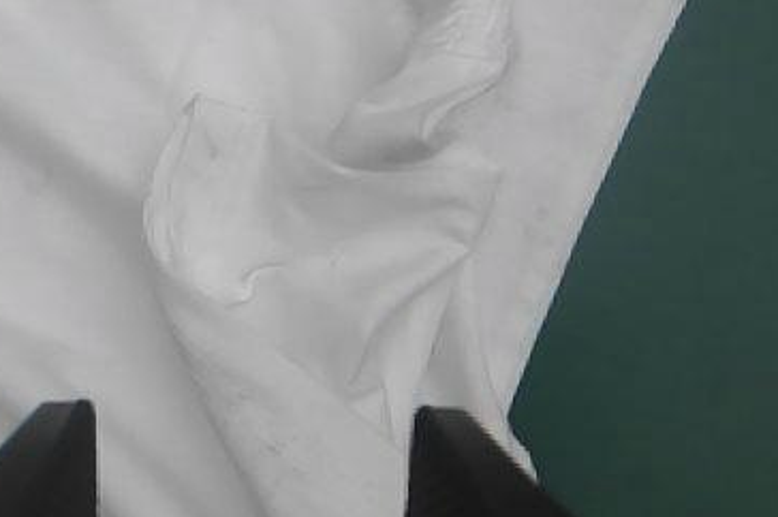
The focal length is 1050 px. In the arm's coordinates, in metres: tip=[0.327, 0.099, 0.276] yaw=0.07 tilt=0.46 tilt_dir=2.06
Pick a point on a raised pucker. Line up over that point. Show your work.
Raised pucker: pixel (411, 105)
Spot straight below the gripper: (364, 358)
Error right in the image ~ 0.012 m
Error up in the image ~ 0.068 m
Image right, in the arm's axes = (cos(yaw), sin(yaw)) = (cos(0.07), sin(0.07)) = (0.998, 0.070)
Image up, in the arm's axes = (-sin(yaw), cos(yaw)) = (-0.070, 0.998)
Move = error right * image right + error up * image up = 0.012 * (0.998, 0.070) + 0.068 * (-0.070, 0.998) = (0.007, 0.069) m
New position = tip + move = (0.327, 0.099) + (0.007, 0.069) = (0.334, 0.168) m
Length of the move = sqrt(0.007**2 + 0.069**2) = 0.069 m
Lined up before the move (within 0.02 m)? 0.069 >= 0.02, so no
